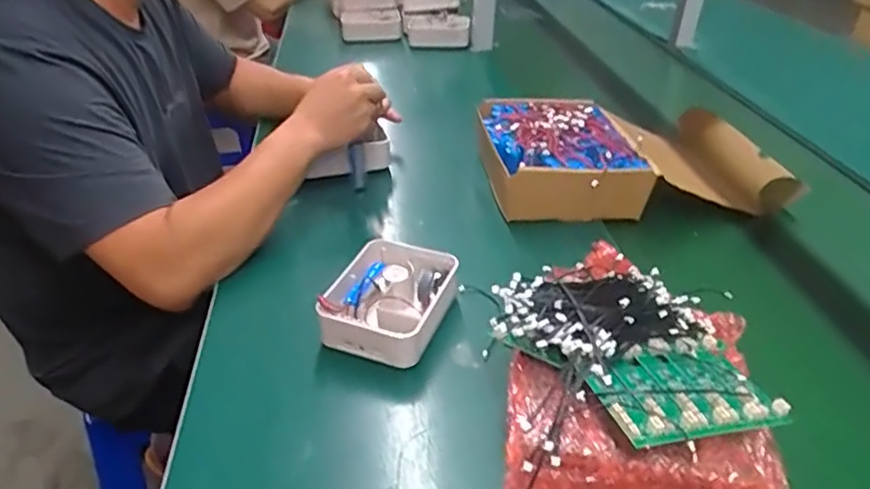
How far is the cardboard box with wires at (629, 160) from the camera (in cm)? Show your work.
Edges: (491, 189), (803, 184)
Physical size ≈ 41.0 cm
Size in the image = sqrt((803 - 491)^2 + (189 - 184)^2) = 312 px
Focal length ≈ 610 px
Distance from the camera = focal length * physical size / size in the image = 610 * 41.0 / 312 = 80.2 cm
